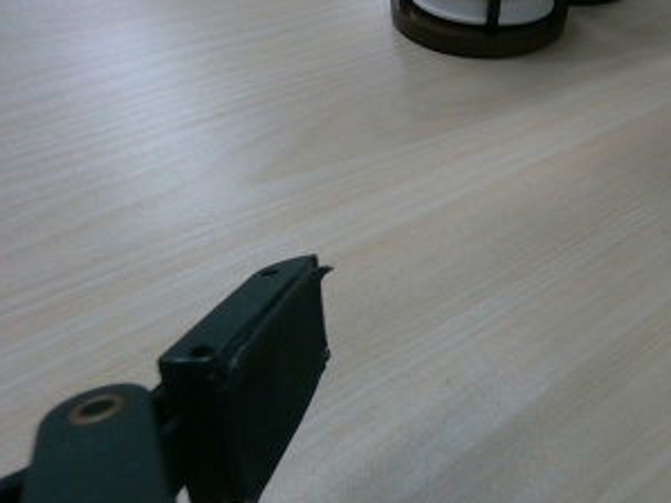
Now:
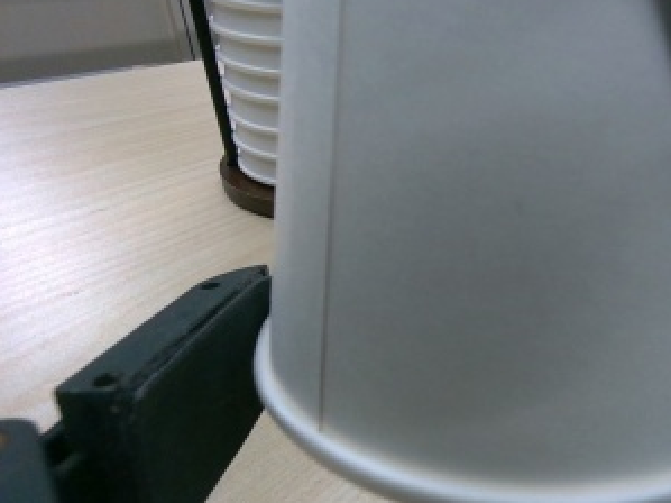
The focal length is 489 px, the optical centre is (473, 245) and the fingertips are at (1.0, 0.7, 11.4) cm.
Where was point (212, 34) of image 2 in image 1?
out of view
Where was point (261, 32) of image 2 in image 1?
out of view
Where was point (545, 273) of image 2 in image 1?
out of view
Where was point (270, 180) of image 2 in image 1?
[456, 16]
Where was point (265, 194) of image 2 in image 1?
[448, 29]
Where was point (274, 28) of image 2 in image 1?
out of view
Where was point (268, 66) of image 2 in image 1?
out of view
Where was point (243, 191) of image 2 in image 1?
[416, 23]
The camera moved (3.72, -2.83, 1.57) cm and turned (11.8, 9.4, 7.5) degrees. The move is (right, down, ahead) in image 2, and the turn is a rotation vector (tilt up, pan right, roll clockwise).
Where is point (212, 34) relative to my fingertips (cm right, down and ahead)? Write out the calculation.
Same point in image 1: out of view, so can't triangulate
Estimated depth ≈ 24.0 cm
Right of the camera ≈ -13.0 cm
Down from the camera ≈ -10.4 cm
From the fingertips = (right, down, depth) − fingertips = (-13.0, -10.4, 24.0) − (1.0, 0.7, 11.4) = (-14.0, -11.1, 12.6) cm
Between the fingers? no
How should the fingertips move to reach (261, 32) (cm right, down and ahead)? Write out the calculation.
Same point in image 1: out of view, so can't triangulate
Estimated depth ≈ 22.0 cm
Right of the camera = (x − centre x) × depth / focal length = (261 − 473) × 22.0 / 489 = -9.5 cm
Down from the camera = (y − centre y) × depth / focal length = (32 − 245) × 22.0 / 489 = -9.6 cm
From the fingertips = (right, down, depth) − fingertips = (-9.5, -9.6, 22.0) − (1.0, 0.7, 11.4) = (-10.5, -10.3, 10.6) cm
Between the fingers? no
